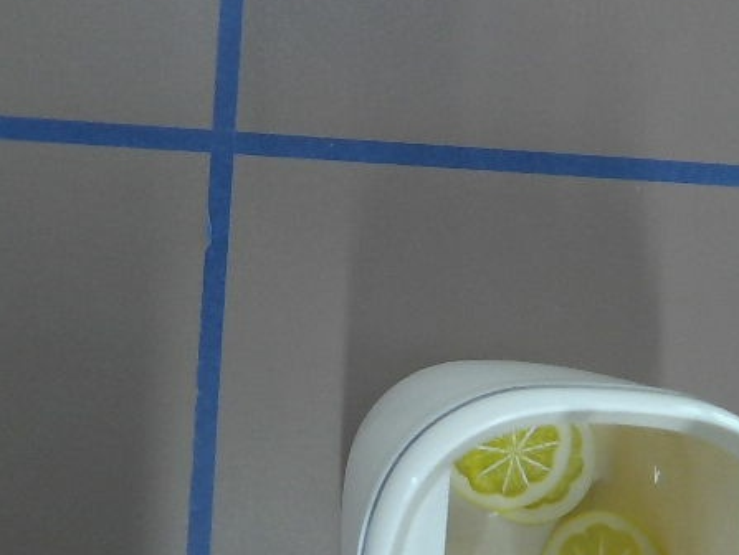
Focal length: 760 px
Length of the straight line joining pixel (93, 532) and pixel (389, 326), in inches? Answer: 6.1
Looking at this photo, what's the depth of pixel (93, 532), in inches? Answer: 12.8
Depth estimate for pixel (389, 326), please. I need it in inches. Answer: 13.3
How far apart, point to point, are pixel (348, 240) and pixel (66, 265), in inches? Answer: 4.8
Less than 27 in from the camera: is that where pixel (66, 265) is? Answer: yep
